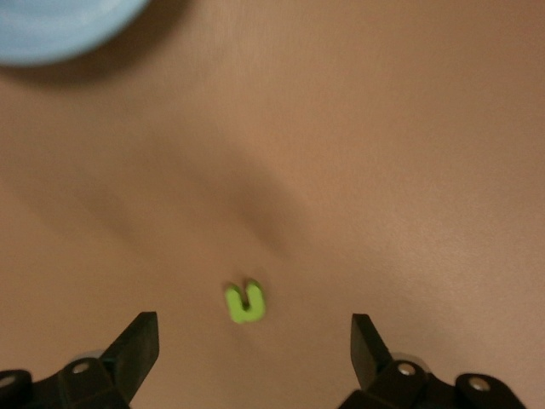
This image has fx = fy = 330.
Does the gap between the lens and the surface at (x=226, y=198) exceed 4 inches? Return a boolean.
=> true
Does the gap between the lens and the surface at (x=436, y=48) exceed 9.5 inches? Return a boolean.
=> false
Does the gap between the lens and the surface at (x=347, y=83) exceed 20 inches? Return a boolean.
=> false
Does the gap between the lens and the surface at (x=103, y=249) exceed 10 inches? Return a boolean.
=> false
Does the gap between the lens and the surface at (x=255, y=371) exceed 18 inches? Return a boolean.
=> false
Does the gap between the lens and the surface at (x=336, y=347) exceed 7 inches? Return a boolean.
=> true
